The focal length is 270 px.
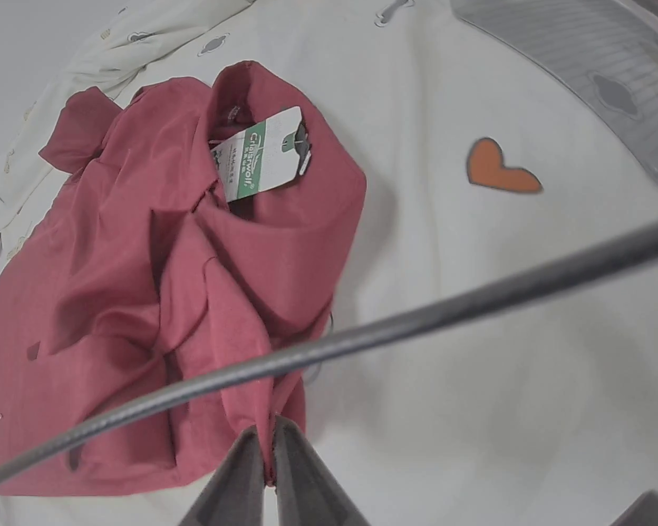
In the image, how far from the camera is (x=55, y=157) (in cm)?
21.9

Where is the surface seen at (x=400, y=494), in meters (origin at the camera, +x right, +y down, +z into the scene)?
(0.034, 0.093, 0.090)

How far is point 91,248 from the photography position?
192mm

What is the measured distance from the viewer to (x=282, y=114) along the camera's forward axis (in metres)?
0.142

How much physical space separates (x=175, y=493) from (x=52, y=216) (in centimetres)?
36.7

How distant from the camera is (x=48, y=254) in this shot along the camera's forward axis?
0.681 ft

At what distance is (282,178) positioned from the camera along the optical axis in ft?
0.430

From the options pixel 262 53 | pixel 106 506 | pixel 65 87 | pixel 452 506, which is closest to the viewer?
pixel 452 506

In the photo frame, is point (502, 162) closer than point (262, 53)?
Yes

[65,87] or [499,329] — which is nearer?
[499,329]

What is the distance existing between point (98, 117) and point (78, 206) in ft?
0.387

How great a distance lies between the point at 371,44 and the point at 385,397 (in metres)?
0.241

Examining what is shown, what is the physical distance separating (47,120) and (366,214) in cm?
60.7

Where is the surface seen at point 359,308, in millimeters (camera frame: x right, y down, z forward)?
(14, 20, 122)

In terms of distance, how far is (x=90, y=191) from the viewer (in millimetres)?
207

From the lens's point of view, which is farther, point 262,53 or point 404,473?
point 262,53

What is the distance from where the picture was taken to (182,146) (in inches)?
7.30

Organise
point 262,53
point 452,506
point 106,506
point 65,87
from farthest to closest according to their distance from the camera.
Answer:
point 65,87 → point 262,53 → point 106,506 → point 452,506

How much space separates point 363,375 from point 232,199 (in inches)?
4.28

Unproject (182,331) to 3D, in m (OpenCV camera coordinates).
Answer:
(-0.075, 0.035, 0.124)

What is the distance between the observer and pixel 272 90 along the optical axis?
0.489 ft

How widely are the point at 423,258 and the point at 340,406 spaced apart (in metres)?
0.074

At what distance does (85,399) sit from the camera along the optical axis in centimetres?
8.4
